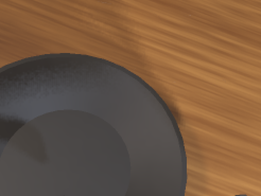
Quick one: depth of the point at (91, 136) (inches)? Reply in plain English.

The z-distance from the camera to the point at (91, 136) is 7.5 inches.

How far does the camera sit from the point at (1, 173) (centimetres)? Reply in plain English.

From the lens, the point at (1, 173) is about 17.6 centimetres away.

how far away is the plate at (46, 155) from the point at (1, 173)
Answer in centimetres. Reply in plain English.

The estimated distance from the plate at (46, 155) to the point at (1, 173) is 2.7 centimetres.

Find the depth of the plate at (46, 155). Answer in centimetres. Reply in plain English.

The camera sees the plate at (46, 155) at a depth of 18.3 centimetres.

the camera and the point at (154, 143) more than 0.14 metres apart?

yes

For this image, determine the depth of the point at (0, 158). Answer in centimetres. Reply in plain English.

Along the camera's viewing axis, the point at (0, 158) is 18.0 centimetres out.

